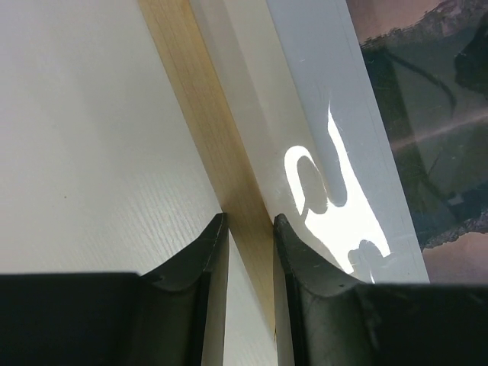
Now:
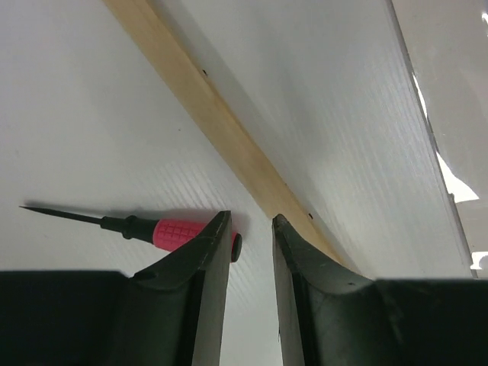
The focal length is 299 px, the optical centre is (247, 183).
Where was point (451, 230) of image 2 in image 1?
hidden
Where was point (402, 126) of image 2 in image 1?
hidden
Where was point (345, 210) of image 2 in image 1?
hidden
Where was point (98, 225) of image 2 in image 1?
out of view
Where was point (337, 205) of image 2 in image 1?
hidden
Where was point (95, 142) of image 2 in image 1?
out of view
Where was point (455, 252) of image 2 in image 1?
hidden
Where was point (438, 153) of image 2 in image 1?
hidden
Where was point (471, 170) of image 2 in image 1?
hidden
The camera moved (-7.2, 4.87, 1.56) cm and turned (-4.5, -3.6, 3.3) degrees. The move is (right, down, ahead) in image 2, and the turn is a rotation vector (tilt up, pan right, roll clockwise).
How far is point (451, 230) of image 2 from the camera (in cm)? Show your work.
Match in image 1: hidden, so can't triangulate
Estimated depth ≈ 17.8 cm
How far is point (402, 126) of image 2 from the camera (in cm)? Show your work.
Match in image 1: hidden, so can't triangulate
Estimated depth ≈ 16.4 cm
